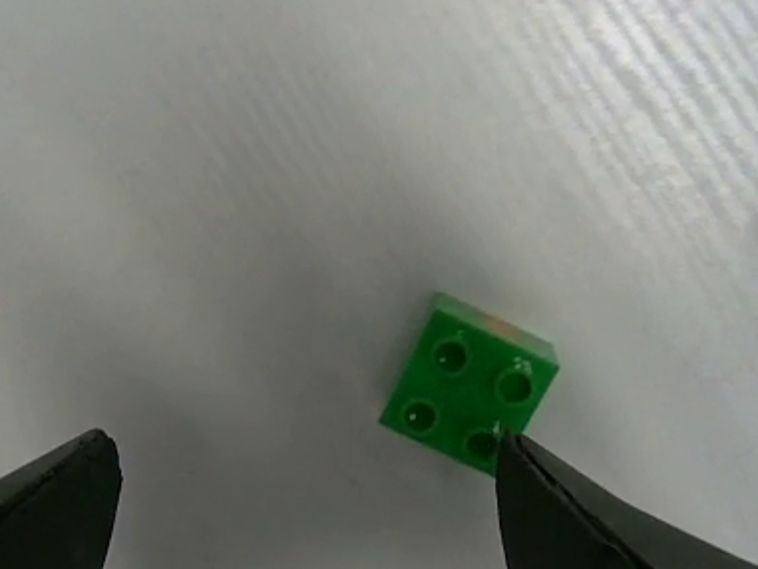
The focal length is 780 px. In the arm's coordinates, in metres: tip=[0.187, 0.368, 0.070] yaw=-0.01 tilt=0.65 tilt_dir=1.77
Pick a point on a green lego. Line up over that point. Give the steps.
Green lego: pixel (478, 375)
Where the gripper would land: (349, 376)
Gap right in the image ≈ 0.033 m
Gap up in the image ≈ 0.007 m
Image right, in the arm's axes = (cos(yaw), sin(yaw)) = (cos(-0.01), sin(-0.01)) = (1.000, -0.010)
Image up, in the arm's axes = (-sin(yaw), cos(yaw)) = (0.010, 1.000)
Move = gap right · image right + gap up · image up = 0.033 · (1.000, -0.010) + 0.007 · (0.010, 1.000) = (0.033, 0.007) m
New position = tip + move = (0.187, 0.368) + (0.033, 0.007) = (0.220, 0.375) m
Distance to move = √(0.033² + 0.007²) = 0.034 m
Already lined up (within 0.02 m)? 0.034 ≥ 0.02, so no
